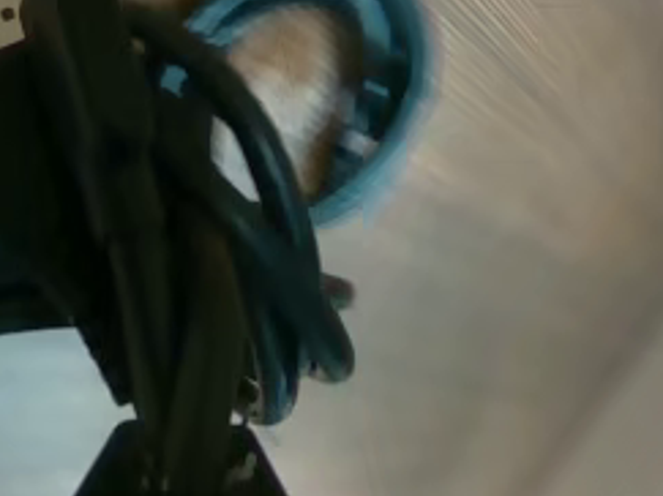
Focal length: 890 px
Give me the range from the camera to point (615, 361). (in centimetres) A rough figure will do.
82 centimetres
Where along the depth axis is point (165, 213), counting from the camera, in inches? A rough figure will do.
4 inches
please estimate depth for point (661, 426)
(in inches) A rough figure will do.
35 inches
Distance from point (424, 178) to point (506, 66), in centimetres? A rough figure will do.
5 centimetres
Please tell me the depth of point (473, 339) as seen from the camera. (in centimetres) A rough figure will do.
49 centimetres
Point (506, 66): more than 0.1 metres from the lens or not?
Yes
